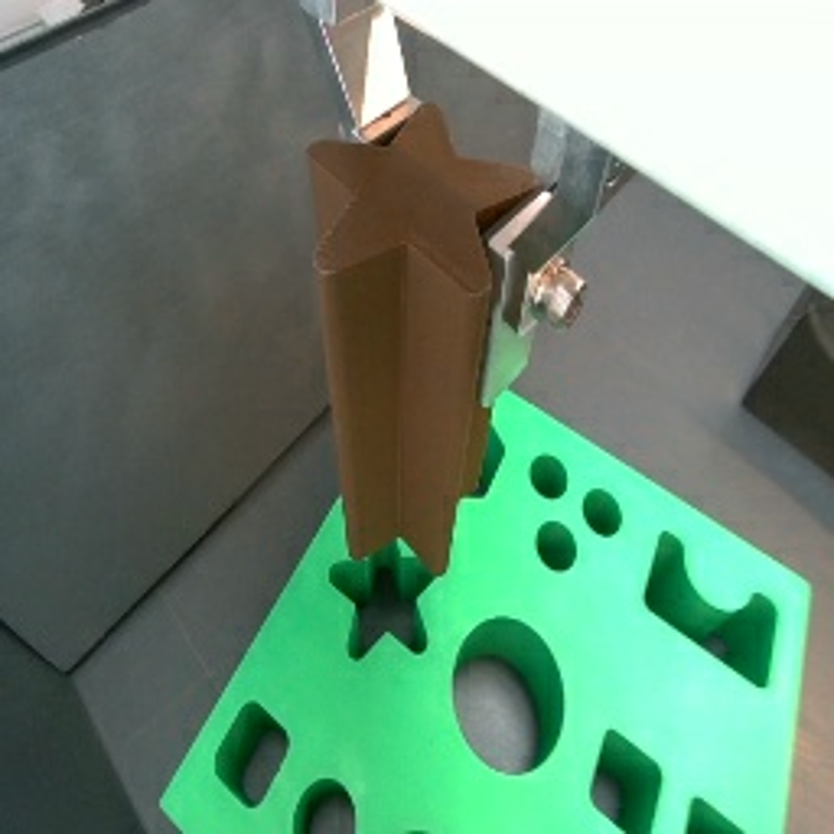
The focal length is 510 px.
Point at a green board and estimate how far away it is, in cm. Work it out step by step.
Location: (659, 653)
Endpoints: (272, 614), (806, 614)
Size in pixels = 806 - 272 = 534 px
Physical size ~ 26.7 cm
Distance = focal length * physical size / size in pixels = 510 * 26.7 / 534 = 25.5 cm
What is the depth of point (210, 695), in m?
0.280
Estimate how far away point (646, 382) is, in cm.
38.0
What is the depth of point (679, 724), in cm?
23.1
